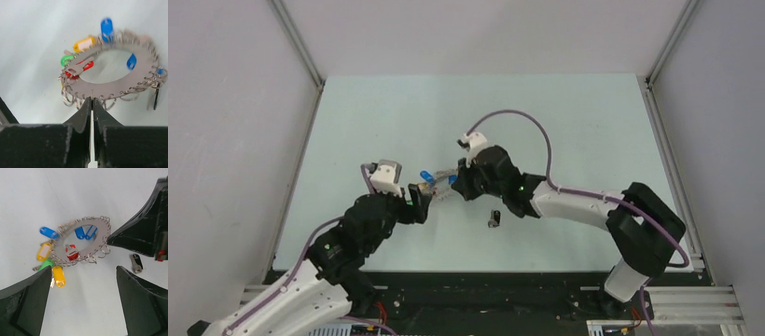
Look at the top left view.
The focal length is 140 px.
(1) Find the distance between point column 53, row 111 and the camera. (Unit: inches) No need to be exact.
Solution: 12 in.
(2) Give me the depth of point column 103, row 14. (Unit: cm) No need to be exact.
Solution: 28 cm.
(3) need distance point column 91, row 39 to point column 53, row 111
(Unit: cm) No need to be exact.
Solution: 17 cm.
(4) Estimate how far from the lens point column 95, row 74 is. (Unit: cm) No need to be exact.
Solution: 27 cm.
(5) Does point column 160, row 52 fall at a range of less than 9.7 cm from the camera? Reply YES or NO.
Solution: NO.
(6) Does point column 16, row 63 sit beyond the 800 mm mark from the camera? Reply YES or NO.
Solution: NO.
